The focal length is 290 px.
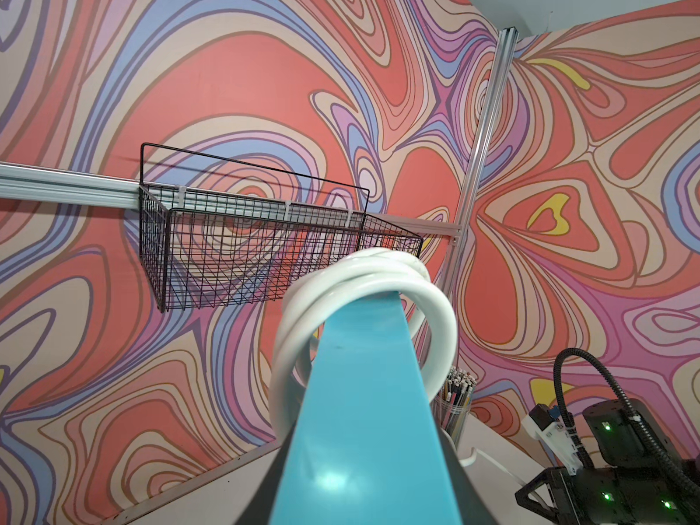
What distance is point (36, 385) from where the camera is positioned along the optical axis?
0.37m

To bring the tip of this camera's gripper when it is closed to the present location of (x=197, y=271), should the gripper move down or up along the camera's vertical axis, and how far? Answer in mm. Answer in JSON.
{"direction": "up", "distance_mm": 36}

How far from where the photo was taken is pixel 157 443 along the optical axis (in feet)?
1.59

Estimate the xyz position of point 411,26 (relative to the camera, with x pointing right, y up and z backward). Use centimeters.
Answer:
(13.0, 46.1, -60.1)

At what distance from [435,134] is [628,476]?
2.240 feet

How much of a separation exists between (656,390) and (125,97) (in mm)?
998

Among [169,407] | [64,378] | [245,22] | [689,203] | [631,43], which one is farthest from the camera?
[631,43]

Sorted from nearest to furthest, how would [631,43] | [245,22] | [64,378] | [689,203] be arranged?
[64,378] → [245,22] → [689,203] → [631,43]

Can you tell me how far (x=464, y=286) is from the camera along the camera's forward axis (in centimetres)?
87.9

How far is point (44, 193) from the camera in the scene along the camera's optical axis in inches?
12.44

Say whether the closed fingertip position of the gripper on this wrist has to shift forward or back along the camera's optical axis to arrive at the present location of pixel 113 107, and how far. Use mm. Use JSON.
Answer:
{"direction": "forward", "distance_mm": 257}

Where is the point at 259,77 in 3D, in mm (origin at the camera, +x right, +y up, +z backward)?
(-137, 264, -450)

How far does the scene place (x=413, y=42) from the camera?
24.22 inches

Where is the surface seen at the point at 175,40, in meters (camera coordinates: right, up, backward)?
(-0.220, 0.263, -0.376)

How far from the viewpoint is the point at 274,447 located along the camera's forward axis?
3.31 inches

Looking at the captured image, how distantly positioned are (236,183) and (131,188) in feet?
0.47

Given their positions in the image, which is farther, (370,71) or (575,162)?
(575,162)

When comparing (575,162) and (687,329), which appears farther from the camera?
(575,162)

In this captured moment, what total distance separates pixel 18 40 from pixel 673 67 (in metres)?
0.99

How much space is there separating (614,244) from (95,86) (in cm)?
91.3

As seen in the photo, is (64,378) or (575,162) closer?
(64,378)

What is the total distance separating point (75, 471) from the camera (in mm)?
417

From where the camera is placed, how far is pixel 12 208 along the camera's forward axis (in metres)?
0.33

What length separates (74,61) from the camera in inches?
12.72

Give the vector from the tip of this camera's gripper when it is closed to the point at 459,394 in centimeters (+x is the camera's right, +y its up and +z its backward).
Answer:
(21.7, -19.9, -48.8)

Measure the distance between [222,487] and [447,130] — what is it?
858 millimetres

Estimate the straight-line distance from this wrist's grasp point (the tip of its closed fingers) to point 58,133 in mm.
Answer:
434
